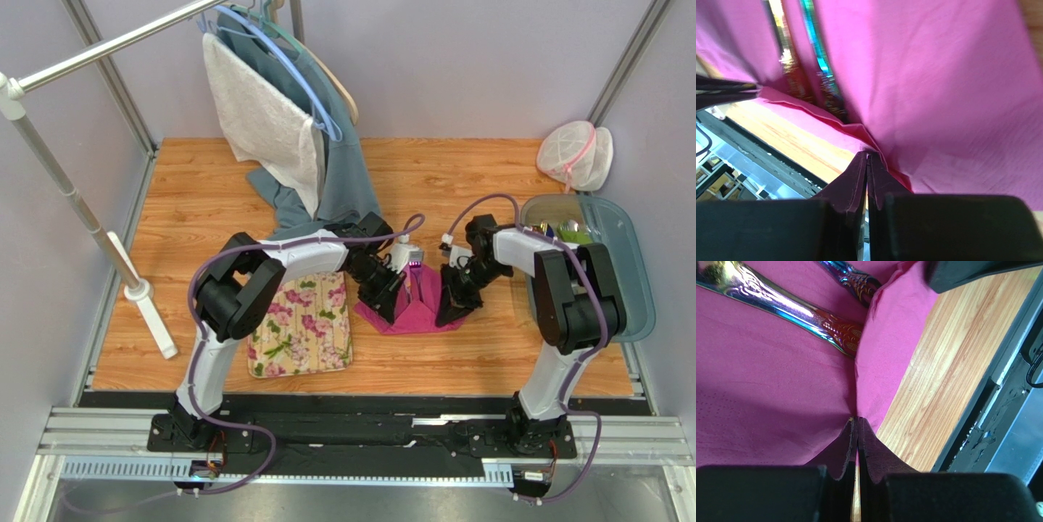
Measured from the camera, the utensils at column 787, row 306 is 10.1 centimetres away.
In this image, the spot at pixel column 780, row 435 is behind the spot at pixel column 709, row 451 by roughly 2.0 centimetres.
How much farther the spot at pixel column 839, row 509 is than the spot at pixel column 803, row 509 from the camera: 2.4 centimetres.
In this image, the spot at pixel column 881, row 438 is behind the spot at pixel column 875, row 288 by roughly 5.9 centimetres.
